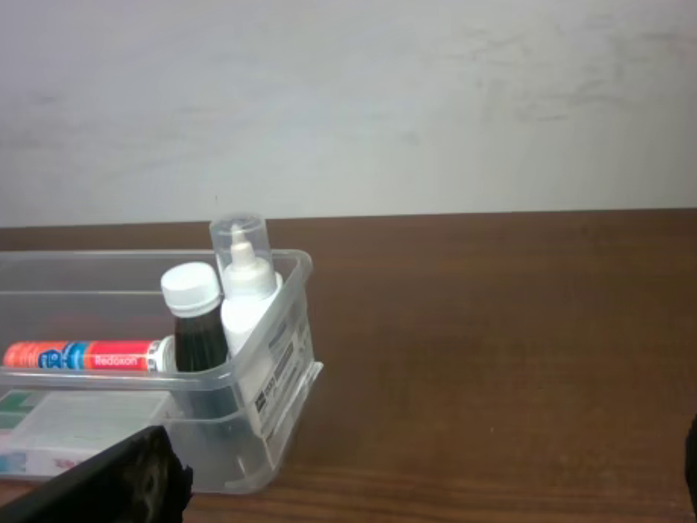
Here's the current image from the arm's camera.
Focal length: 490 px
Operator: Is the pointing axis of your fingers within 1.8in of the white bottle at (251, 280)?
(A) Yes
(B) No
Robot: (B)
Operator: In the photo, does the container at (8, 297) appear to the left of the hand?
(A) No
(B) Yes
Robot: (B)
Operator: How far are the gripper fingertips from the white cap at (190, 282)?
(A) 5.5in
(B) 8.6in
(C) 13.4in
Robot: (B)
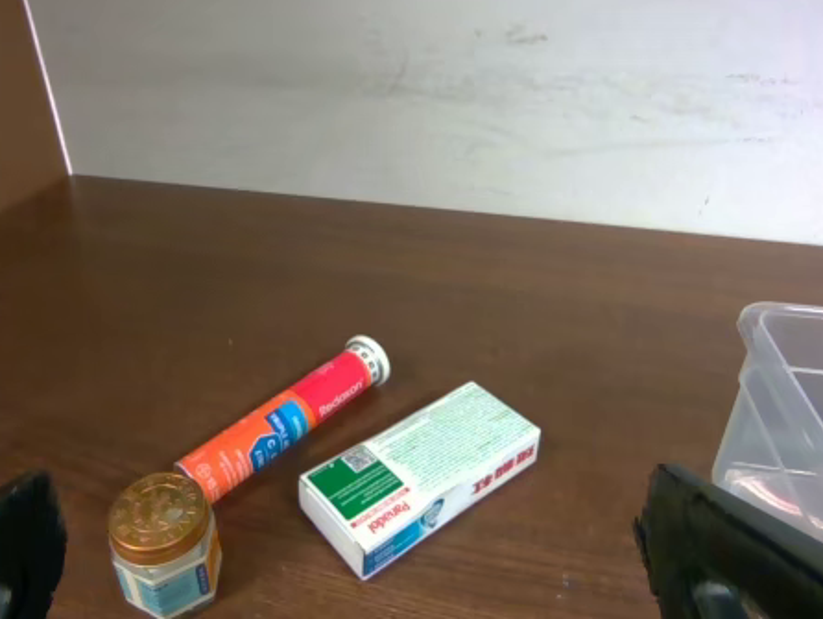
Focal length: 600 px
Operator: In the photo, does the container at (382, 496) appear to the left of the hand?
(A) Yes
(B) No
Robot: (B)
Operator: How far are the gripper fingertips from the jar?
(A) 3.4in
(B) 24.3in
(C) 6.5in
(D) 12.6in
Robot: (C)
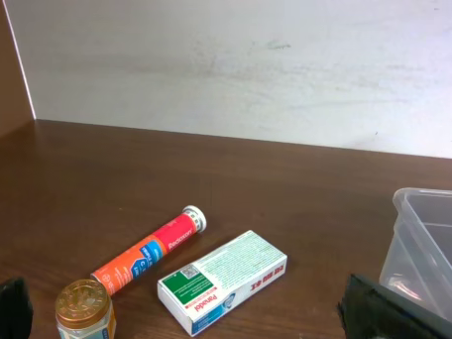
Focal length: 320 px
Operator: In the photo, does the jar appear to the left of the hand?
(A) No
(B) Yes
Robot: (B)
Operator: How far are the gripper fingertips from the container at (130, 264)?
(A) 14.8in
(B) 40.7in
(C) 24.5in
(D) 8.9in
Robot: (D)
